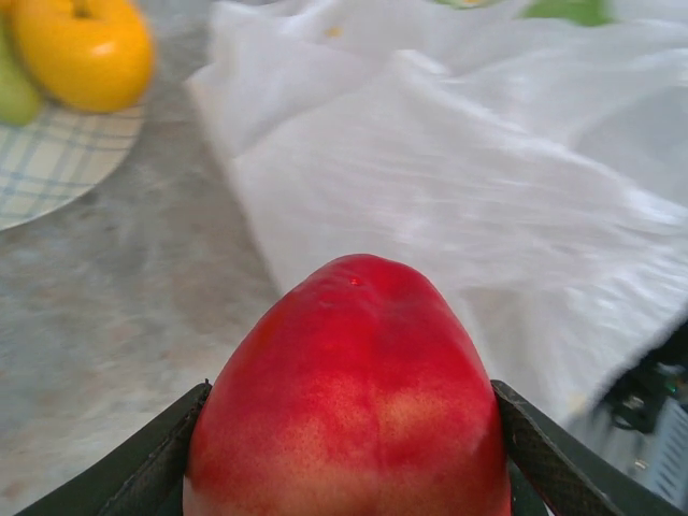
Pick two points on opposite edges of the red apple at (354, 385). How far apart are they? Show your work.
Actual size ≈ 5.1 cm
Endpoints: (214, 385), (489, 385)
Size in the image = 489 - 214 = 275 px
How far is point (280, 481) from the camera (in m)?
0.060
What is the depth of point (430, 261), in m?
0.158
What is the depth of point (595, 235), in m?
0.139
